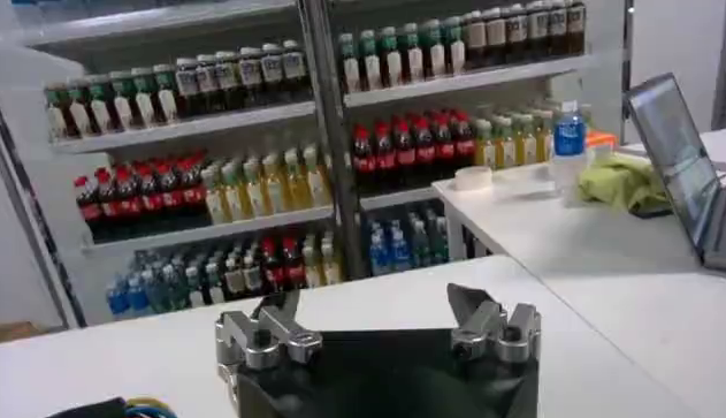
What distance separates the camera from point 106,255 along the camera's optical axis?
1332mm

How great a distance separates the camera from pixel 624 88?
48.81 inches

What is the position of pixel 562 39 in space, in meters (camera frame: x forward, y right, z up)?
(1.325, 0.694, 0.589)

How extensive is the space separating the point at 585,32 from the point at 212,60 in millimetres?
1278

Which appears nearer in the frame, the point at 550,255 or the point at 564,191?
the point at 550,255

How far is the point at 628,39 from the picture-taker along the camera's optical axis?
3.937ft

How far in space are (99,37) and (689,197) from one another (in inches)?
63.98

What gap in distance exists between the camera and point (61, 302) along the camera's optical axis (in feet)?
6.56

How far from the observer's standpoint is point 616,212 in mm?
728

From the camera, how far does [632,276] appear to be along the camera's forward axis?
0.50 metres

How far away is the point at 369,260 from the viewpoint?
54.62 inches

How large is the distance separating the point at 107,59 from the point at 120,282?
873 mm

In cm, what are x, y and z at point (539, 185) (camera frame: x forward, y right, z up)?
(97.7, 45.3, 5.9)

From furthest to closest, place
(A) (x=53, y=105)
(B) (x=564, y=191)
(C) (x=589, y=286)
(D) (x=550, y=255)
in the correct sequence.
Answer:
1. (A) (x=53, y=105)
2. (B) (x=564, y=191)
3. (D) (x=550, y=255)
4. (C) (x=589, y=286)

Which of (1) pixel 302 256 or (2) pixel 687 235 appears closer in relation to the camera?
(2) pixel 687 235

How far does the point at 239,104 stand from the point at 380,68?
0.50m

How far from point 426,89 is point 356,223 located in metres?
0.52

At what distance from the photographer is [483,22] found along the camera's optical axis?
1292mm

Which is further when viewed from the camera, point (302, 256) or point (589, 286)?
point (302, 256)

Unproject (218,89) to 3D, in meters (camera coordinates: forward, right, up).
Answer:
(1.292, -0.489, 0.402)

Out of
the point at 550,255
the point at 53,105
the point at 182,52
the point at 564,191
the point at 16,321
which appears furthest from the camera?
the point at 16,321

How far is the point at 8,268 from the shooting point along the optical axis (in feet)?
6.42

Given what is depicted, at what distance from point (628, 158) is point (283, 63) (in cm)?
103.8
